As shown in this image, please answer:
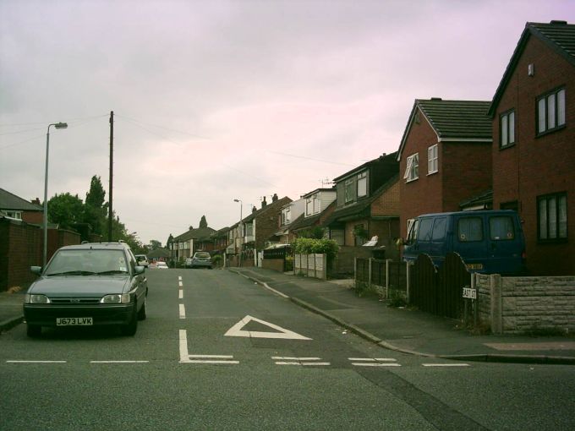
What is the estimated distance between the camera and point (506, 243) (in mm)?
15406

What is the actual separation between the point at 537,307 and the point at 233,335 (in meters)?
5.83

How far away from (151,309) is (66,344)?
6.47m

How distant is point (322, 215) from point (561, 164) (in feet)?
112

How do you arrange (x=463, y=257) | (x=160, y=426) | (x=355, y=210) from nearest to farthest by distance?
(x=160, y=426) < (x=463, y=257) < (x=355, y=210)

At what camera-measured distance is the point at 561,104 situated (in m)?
17.3

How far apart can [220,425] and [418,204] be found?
924 inches

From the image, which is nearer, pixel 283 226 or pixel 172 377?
pixel 172 377

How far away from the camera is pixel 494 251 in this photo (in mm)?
15383

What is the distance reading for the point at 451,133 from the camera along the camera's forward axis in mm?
25359

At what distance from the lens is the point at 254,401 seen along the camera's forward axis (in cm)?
649

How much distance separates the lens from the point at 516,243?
15.4m

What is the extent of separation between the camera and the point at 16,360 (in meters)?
8.74

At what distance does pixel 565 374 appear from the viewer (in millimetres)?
8195

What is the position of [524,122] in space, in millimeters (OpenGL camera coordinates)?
(7353, 2897, -19203)

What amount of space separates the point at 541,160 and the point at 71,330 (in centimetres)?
1355

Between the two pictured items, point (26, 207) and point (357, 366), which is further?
point (26, 207)

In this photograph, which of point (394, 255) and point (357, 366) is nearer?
point (357, 366)

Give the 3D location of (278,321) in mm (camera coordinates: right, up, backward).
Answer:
(-209, -2494, -14555)

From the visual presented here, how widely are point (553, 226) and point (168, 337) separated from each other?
37.8ft

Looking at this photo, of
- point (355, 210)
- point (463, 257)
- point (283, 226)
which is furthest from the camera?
point (283, 226)

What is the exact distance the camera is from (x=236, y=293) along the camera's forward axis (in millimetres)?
22688

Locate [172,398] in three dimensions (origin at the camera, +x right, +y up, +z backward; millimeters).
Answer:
(-1222, -1938, -6559)
